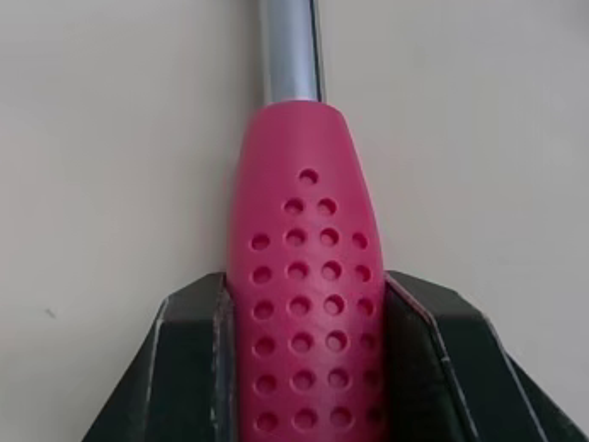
Range to the surface at (283, 96)? No need to be exact.
Looks like 0.10 metres.

What depth would a depth sensor at the camera report for the surface at (63, 272)? No need to be exact.
The depth is 0.10 metres.

More than 0.19 metres between the camera and the surface at (99, 216)? True or false?
False.

How far away does the surface at (239, 72) sit from the point where this was shot? No need to be exact.
It's roughly 0.11 metres from the lens.

What depth would a depth sensor at the camera report for the surface at (189, 45)? No need to be exact.
0.11 metres or so.

Find the depth of the surface at (210, 143). No need to be exact.
That's 0.11 metres.

Estimate the camera's range to the surface at (412, 283). No need to be exact.
0.09 metres, roughly.

What is the true 3D distance from the surface at (63, 272) to the surface at (210, 143)? No need to be exact.
Just about 0.03 metres.

